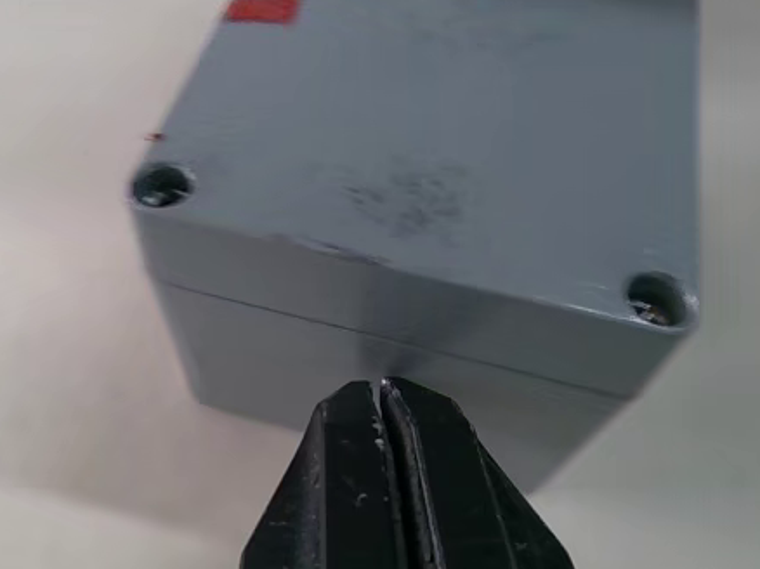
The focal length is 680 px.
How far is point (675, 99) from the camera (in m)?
0.096
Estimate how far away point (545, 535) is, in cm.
6.8
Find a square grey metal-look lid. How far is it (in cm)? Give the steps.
Pixel: (443, 162)
Edge pixels: (197, 70), (696, 191)
Span in pixels = √((696 - 197)² + (191 - 70)²) = 513 px
Actual span ≈ 6.9 cm
Distance = focal length × actual span / span in pixels = 680 × 6.9 / 513 = 9.1 cm
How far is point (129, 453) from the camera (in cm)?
12.5
